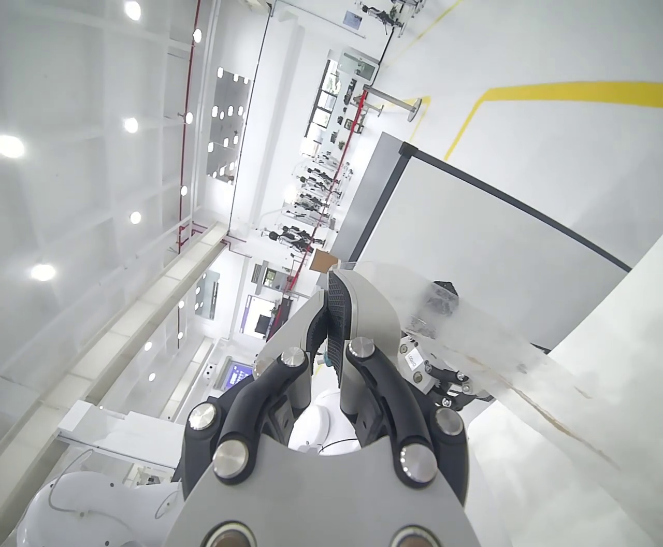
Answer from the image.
Using depth, how far is the spot at pixel (579, 522) from the spot at pixel (505, 428), in meters? A rough figure will do.
Approximately 0.18 m.

Figure out whether the spot at pixel (135, 513) or the spot at pixel (472, 196) is nearer the camera.
The spot at pixel (135, 513).

Give me the range from the camera to the spot at pixel (553, 299). Measure in meters. A rough figure will do.
Approximately 0.67 m.

Give me the depth of the spot at pixel (579, 522). Measure in meters. A rough figure will do.
Approximately 0.28 m.

I want to know how far the spot at pixel (505, 428) is from the camera. Measure in meters. A rough figure will do.
Approximately 0.46 m.

Relative to the camera, is the spot at pixel (461, 230) nearer than the spot at pixel (587, 347)?
No.

